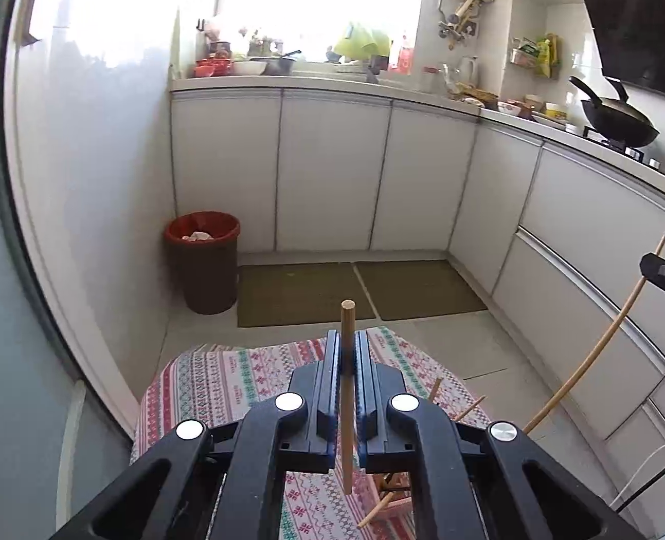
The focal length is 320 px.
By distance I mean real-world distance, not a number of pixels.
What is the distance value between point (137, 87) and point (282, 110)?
0.528 metres

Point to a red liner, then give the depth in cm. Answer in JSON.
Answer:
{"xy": [180, 229], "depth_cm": 103.3}

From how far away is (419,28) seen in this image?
1323 millimetres

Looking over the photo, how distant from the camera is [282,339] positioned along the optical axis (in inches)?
40.26

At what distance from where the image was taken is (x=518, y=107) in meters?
1.164

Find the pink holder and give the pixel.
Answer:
[393,496]

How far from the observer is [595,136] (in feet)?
2.584

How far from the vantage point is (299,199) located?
3.962 ft

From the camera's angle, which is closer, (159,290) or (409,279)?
(159,290)

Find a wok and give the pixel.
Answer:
[617,120]

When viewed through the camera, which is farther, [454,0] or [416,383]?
[454,0]

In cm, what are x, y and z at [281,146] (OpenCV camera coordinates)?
(-19.0, -44.6, 107.6)

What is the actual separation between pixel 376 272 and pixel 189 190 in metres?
0.865

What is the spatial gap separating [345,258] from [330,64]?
3.293ft

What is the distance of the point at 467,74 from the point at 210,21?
1.378m

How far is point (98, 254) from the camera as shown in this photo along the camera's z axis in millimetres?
523

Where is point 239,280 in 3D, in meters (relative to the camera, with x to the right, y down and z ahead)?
(-0.378, 0.045, 1.258)

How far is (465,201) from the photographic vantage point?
1.305m

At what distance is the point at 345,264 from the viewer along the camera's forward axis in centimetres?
143.8

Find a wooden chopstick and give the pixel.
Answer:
(348, 318)

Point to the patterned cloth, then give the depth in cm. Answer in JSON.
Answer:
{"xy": [226, 380], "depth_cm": 55.0}

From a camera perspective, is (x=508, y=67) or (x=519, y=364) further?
(x=508, y=67)
